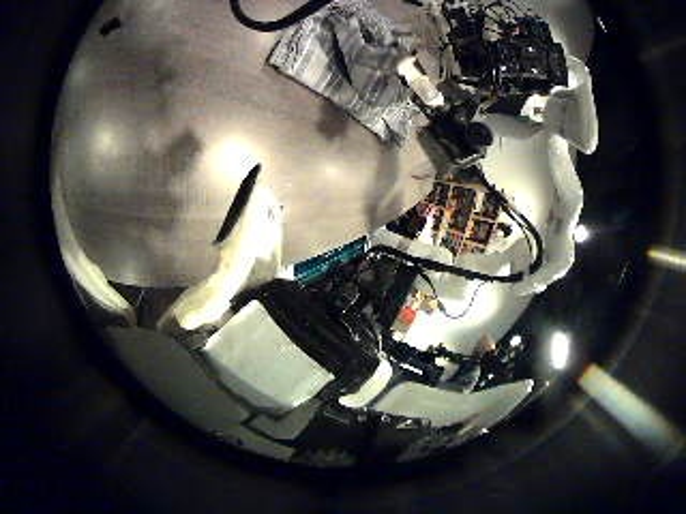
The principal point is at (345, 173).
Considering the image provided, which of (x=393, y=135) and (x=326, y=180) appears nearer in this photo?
(x=326, y=180)

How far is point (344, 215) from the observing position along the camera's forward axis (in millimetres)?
334

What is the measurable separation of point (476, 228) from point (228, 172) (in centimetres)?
278.3

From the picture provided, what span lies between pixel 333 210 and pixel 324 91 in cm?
21.0

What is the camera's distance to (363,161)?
348 millimetres

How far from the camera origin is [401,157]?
19.75 inches

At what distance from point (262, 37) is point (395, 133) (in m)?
0.34

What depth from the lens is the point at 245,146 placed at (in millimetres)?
168

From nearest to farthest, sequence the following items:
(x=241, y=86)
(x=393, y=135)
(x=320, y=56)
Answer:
(x=241, y=86)
(x=320, y=56)
(x=393, y=135)

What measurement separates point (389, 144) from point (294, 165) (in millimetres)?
280

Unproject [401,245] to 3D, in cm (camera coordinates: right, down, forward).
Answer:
(20.5, 26.2, 54.3)

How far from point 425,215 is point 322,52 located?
78.65 inches

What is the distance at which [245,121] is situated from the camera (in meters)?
0.16

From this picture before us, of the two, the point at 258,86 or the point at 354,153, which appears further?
the point at 354,153

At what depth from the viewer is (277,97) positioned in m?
0.18

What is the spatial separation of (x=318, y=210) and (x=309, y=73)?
0.21 m

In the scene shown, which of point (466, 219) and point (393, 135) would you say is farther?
point (466, 219)

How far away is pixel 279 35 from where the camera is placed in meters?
0.16

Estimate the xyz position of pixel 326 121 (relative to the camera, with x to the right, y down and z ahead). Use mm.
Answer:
(-30, -84, 252)

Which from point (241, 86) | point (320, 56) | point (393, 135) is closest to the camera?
point (241, 86)

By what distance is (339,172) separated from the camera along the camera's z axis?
0.30 metres

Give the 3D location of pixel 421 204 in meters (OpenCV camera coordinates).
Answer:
(0.932, 0.386, 1.874)

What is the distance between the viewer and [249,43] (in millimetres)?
137
